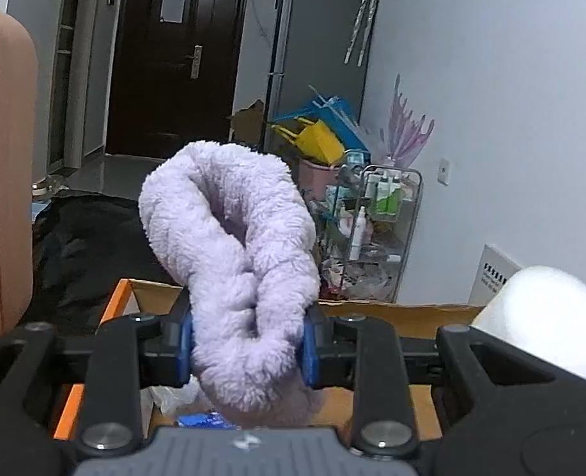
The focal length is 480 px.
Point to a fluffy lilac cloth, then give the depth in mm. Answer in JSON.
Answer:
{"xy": [232, 252], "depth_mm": 136}

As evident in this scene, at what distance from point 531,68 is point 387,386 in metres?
1.31

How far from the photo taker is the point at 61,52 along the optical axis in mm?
2940

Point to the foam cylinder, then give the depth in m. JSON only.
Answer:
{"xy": [552, 328], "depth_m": 0.147}

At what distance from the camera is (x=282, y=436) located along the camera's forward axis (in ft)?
0.21

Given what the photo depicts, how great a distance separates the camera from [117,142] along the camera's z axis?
430.9cm

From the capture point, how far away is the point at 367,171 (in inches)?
71.86

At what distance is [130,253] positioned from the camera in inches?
38.23

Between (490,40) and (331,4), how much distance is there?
144.2cm

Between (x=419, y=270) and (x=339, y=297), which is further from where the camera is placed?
(x=339, y=297)

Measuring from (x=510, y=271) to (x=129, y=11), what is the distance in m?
4.05

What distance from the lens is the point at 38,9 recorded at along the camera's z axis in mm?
2260

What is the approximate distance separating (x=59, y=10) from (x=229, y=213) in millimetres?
3199

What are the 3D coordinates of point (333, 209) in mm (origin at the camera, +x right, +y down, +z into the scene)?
(182, -124, 2130)

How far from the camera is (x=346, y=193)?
2.01 metres

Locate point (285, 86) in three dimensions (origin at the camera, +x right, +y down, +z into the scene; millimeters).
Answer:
(-37, -865, 2649)

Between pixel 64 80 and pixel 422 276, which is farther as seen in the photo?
pixel 64 80

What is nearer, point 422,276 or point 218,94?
point 422,276

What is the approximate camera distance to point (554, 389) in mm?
71
